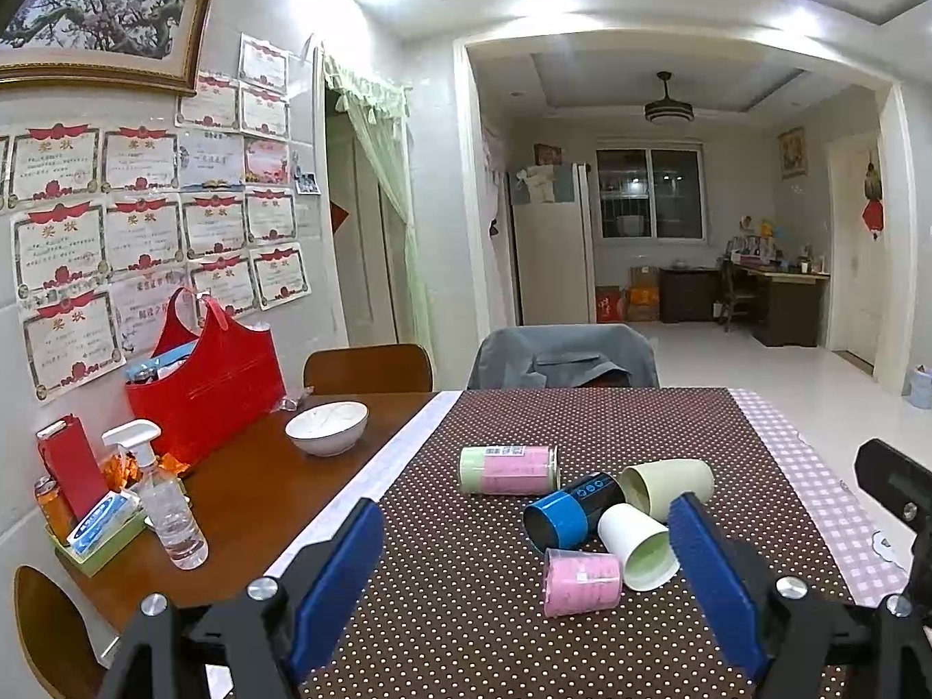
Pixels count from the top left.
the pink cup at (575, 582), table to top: 60 millimetres
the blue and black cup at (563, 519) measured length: 118 millimetres
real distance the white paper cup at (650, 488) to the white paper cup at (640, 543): 88 millimetres
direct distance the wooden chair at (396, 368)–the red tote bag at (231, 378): 461 millimetres
